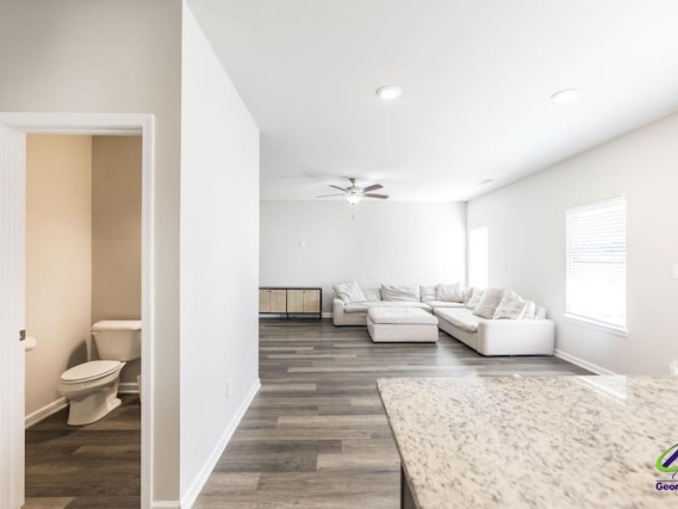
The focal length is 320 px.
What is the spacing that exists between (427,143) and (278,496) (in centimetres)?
348

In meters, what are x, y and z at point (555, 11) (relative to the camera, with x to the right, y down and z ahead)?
(1.13, -1.27, 1.64)

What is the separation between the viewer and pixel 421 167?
4635mm

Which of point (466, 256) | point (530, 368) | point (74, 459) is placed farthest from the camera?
point (466, 256)

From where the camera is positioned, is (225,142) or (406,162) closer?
(225,142)

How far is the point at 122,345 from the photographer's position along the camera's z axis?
2.86 meters

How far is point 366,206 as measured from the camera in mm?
7357

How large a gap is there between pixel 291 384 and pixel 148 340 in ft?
6.61

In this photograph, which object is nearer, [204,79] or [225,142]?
[204,79]

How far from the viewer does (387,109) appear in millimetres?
2806

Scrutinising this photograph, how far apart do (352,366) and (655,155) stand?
12.5ft

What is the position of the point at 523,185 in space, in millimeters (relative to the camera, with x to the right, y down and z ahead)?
(3002, -1121, 5129)

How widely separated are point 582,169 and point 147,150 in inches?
181

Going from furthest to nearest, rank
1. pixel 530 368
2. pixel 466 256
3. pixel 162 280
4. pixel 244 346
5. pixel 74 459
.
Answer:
pixel 466 256 → pixel 530 368 → pixel 244 346 → pixel 74 459 → pixel 162 280

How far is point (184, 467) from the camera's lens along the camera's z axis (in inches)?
66.3

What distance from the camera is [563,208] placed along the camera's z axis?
423 centimetres

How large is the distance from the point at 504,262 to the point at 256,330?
4.60 metres

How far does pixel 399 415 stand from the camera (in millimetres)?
925

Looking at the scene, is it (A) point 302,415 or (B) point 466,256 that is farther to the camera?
(B) point 466,256

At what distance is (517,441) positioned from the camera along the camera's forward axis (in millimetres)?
766

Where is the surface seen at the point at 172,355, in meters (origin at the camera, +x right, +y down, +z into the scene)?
(-0.84, 0.51, 1.64)

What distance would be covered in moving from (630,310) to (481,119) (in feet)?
8.26

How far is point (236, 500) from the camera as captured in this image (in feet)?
5.84
